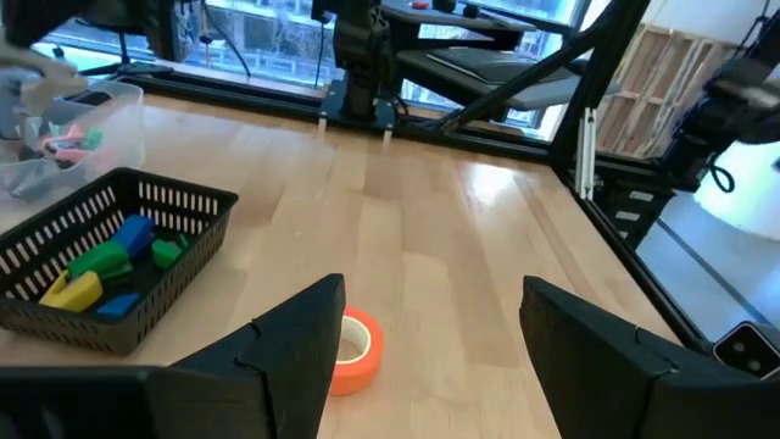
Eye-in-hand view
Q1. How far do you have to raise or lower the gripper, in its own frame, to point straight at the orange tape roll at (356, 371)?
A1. Down by 131 millimeters.

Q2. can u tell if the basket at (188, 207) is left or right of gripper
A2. Left.

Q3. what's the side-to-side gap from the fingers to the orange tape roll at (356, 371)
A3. Left by 36 millimeters.

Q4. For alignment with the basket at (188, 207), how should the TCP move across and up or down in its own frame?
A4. Left by 197 millimeters and down by 53 millimeters.

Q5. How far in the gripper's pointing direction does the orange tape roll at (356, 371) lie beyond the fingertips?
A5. Approximately 122 millimeters.

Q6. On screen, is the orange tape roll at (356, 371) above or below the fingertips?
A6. Below.

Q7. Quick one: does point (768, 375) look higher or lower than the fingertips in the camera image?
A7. Lower.

